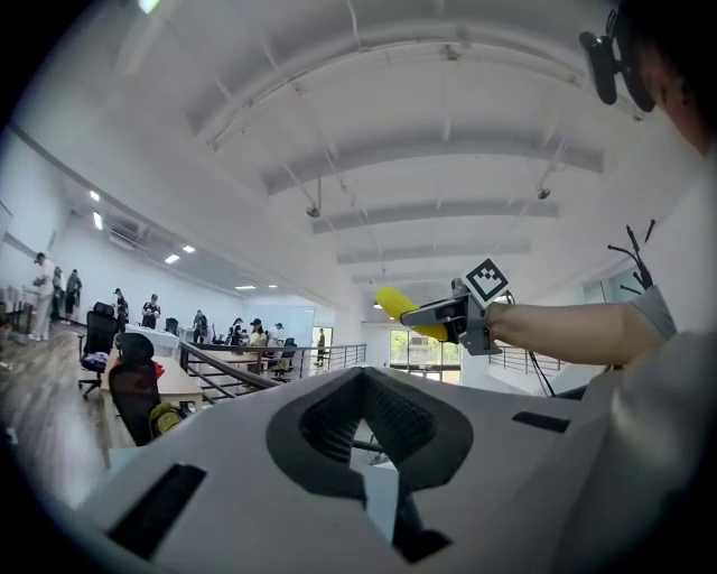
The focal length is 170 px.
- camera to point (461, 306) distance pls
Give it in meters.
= 0.27
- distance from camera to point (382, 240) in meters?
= 4.23
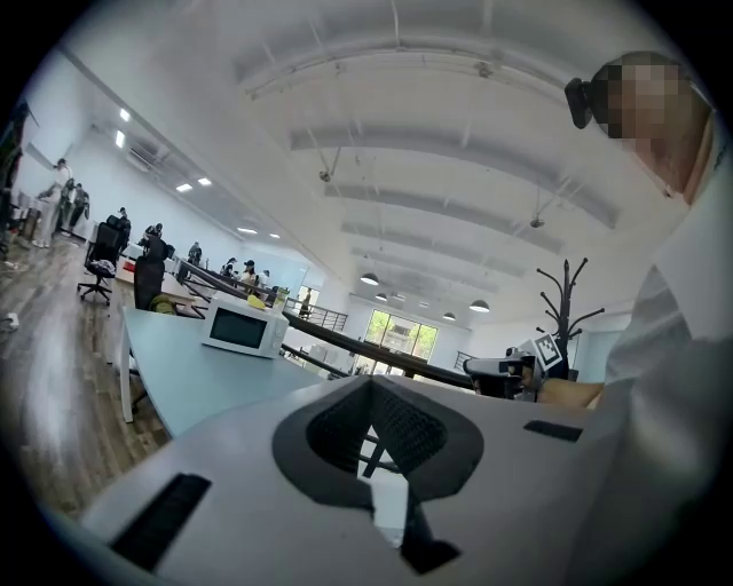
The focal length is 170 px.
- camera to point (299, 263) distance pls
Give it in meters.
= 6.02
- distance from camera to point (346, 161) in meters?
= 2.77
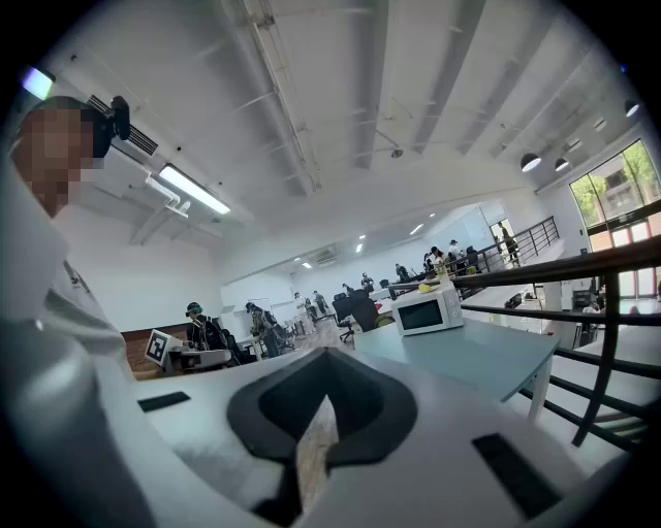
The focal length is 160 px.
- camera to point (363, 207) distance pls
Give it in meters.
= 3.02
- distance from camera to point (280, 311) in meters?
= 5.45
